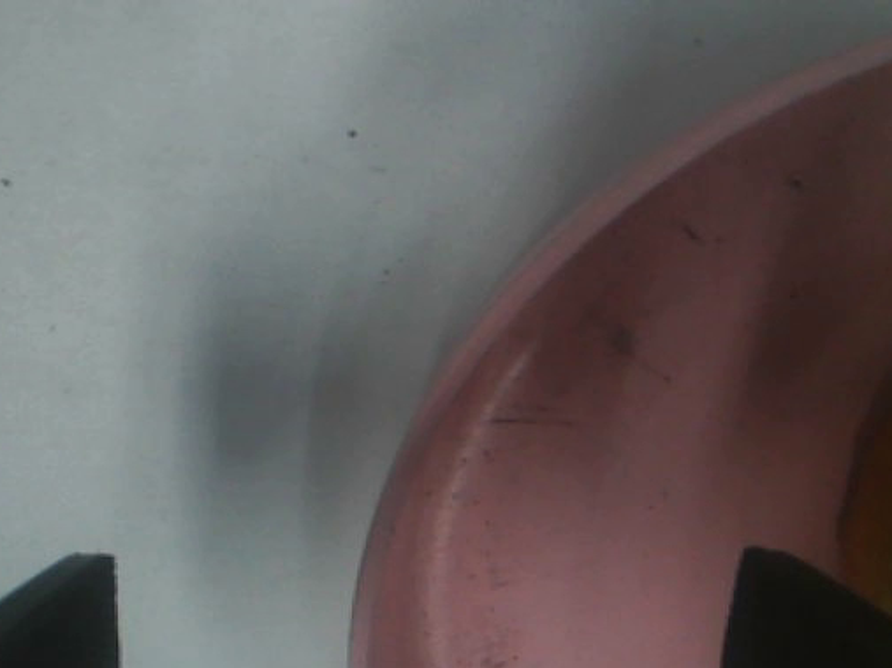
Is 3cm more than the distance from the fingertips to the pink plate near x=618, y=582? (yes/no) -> no
